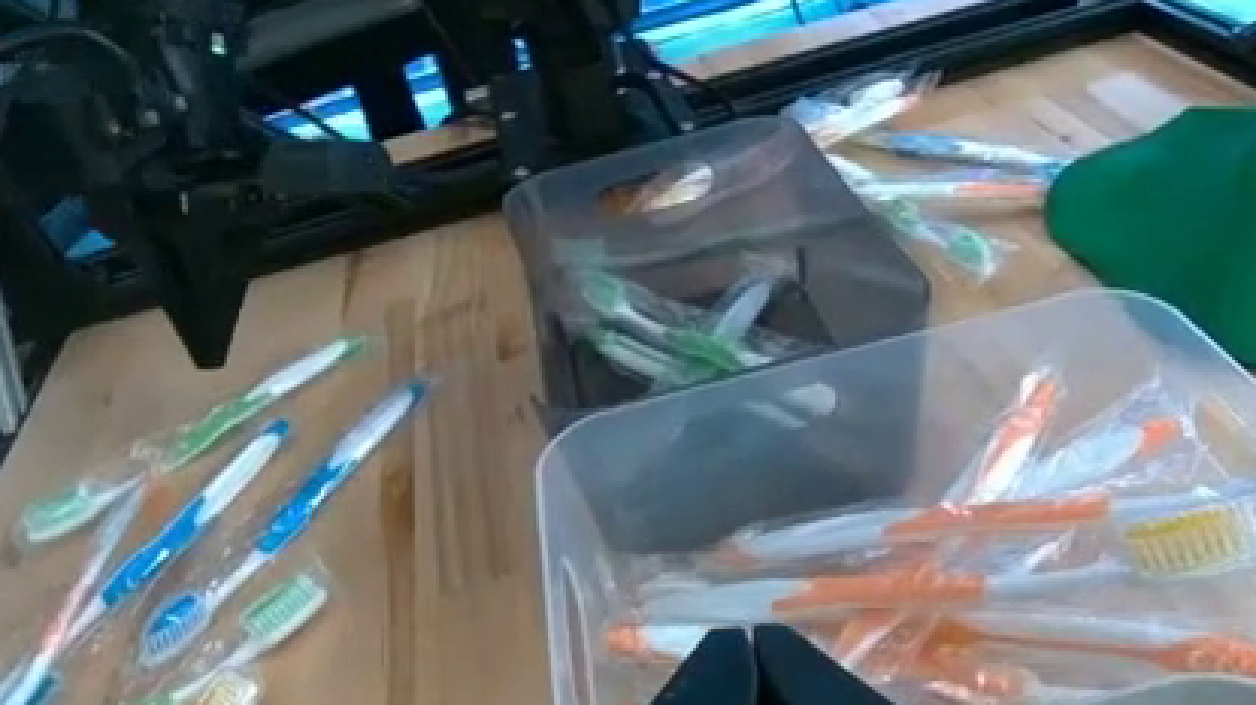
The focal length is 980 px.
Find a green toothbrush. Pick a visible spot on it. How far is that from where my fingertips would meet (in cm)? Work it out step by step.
Where the fingertips would meet: at (766, 660), depth ≈ 10.9 cm
Green toothbrush: at (68, 509), depth ≈ 44.9 cm
Ahead = object depth − fingertip depth = 44.9 − 10.9 = 34.0 cm
Right of the fingertips ≈ -28.9 cm
Down from the fingertips ≈ -1.1 cm
Total distance = √(ahead² + right² + down²) = √(34.0² + (-28.9)² + (-1.1)²) = 44.6 cm
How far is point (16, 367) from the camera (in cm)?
56.1
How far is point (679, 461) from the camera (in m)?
0.323
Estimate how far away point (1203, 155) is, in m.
0.427
